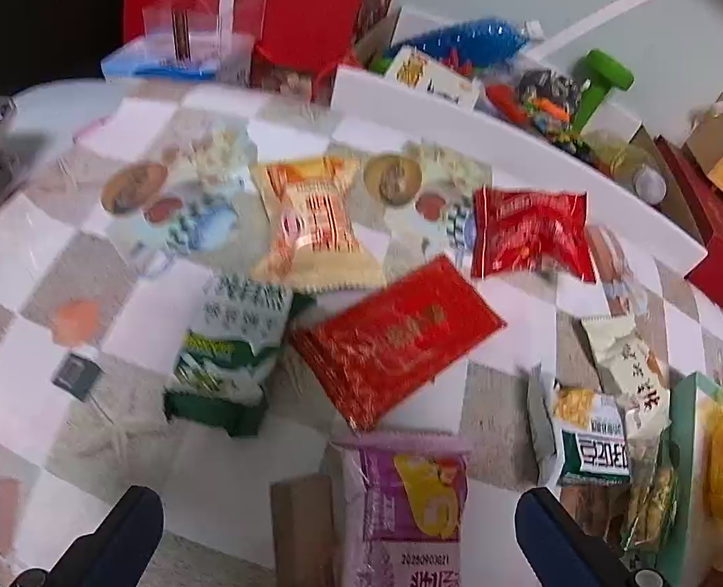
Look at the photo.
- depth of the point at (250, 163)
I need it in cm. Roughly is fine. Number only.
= 27
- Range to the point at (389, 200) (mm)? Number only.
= 281
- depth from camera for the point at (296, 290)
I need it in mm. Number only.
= 205
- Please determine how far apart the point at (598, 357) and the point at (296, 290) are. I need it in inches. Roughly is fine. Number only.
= 8
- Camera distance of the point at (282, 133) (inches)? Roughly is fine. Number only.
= 11
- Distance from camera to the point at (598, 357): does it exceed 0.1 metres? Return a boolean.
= true
